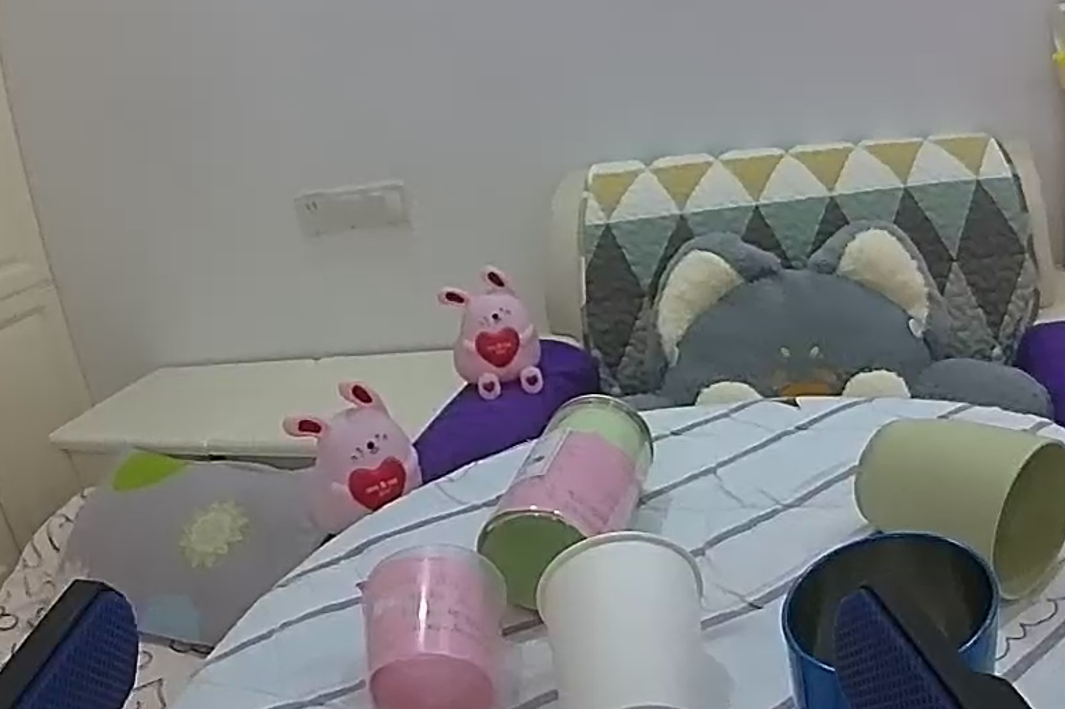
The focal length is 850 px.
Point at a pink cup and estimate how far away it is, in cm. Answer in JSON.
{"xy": [431, 634], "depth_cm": 34.4}
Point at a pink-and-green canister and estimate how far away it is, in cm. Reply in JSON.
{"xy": [568, 490], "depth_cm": 42.0}
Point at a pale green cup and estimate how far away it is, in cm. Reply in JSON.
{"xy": [979, 504], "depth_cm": 32.7}
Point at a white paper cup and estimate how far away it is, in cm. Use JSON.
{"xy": [630, 654], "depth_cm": 30.0}
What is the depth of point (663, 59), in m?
1.286
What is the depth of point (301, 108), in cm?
157.5
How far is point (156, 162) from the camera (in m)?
1.762
